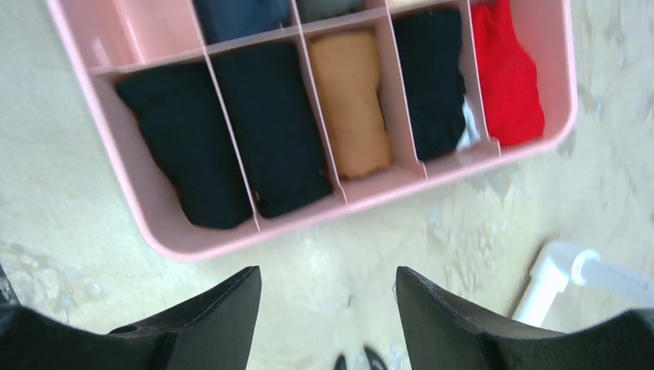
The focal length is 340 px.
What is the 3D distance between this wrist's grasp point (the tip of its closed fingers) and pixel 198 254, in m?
0.097

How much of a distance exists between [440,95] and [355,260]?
16.6 cm

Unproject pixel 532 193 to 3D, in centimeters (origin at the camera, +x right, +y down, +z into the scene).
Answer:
(20.8, 0.5, 34.7)

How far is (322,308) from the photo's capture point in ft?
1.048

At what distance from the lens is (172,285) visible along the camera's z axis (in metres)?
0.286

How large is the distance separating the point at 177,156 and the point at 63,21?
3.38 inches

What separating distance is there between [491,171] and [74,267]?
38.1cm

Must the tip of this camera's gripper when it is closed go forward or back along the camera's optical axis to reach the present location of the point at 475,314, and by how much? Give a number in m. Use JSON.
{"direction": "back", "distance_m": 0.061}

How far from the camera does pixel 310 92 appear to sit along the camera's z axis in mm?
221

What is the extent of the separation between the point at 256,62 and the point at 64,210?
19.5cm

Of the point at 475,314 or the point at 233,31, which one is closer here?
the point at 475,314

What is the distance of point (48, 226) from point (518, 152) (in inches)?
14.45

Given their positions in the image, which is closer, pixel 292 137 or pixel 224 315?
pixel 224 315

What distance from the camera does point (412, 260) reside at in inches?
13.01

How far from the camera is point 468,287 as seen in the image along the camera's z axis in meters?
0.350

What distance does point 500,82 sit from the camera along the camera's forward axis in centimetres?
24.7

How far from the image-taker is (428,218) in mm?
326

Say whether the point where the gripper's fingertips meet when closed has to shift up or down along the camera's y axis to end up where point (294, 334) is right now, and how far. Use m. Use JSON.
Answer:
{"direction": "down", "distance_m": 0.102}

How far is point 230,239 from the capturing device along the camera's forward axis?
211 millimetres

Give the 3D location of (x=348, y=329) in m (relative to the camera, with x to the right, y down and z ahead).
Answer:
(0.016, 0.138, 0.329)

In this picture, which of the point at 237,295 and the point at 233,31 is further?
the point at 233,31

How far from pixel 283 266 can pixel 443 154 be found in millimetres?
169

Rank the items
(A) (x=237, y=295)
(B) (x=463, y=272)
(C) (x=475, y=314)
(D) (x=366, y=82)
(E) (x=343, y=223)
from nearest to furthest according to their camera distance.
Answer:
(C) (x=475, y=314) → (A) (x=237, y=295) → (D) (x=366, y=82) → (E) (x=343, y=223) → (B) (x=463, y=272)

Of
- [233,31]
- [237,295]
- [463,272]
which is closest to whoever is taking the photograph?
[237,295]

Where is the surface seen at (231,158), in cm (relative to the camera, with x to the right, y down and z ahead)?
(-6.5, -2.0, 21.6)

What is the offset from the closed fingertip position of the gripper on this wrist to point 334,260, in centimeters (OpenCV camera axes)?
(0.4, 3.1, 16.7)

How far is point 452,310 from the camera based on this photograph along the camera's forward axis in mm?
88
